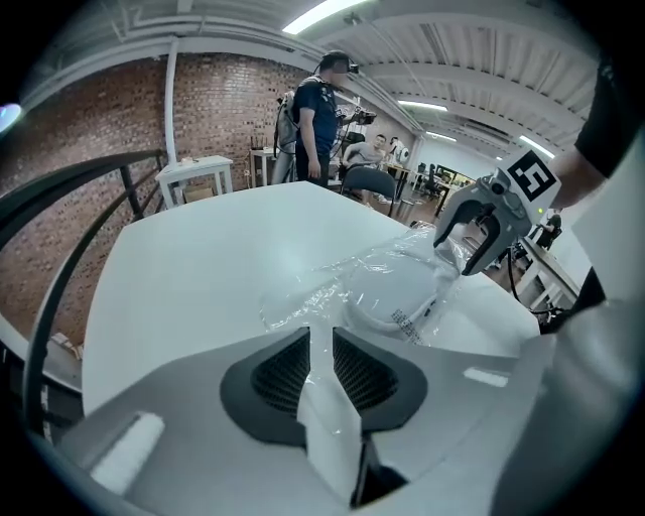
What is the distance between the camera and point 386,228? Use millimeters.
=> 321 mm
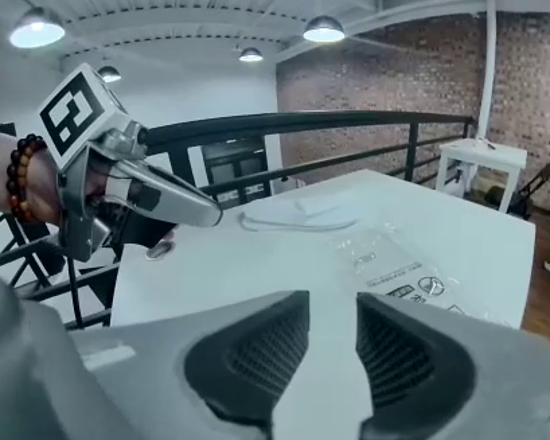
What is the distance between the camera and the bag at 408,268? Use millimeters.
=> 283 mm
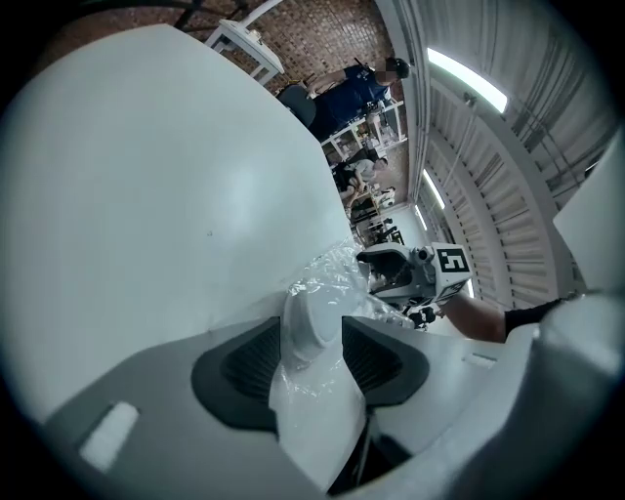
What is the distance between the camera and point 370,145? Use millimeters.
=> 2589 mm
